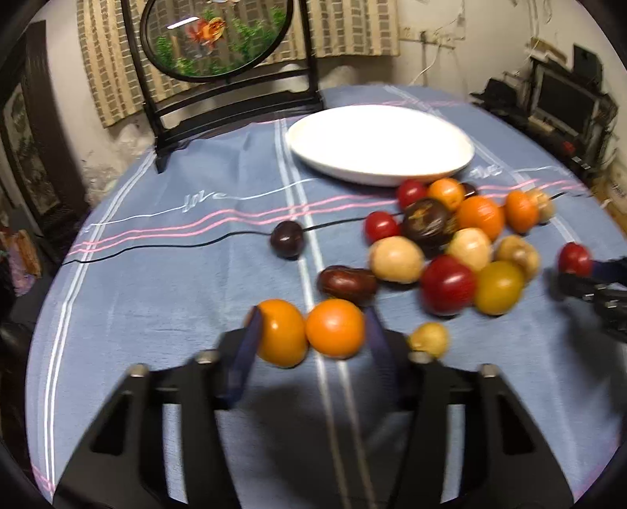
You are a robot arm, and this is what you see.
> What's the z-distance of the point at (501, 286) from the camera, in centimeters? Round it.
About 12 cm.
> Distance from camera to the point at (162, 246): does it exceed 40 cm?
No
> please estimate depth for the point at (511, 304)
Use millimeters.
Looks like 123 mm.
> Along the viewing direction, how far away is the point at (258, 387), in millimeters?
It's about 129 mm away.
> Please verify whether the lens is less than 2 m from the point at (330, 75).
Yes
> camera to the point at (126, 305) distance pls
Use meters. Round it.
About 0.17 m.
